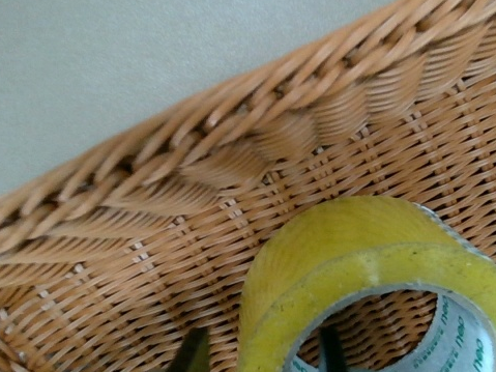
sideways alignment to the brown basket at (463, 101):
right by 8cm
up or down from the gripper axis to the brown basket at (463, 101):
up
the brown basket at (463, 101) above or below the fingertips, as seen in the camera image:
above
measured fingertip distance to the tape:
7cm
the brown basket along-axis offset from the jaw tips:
1cm
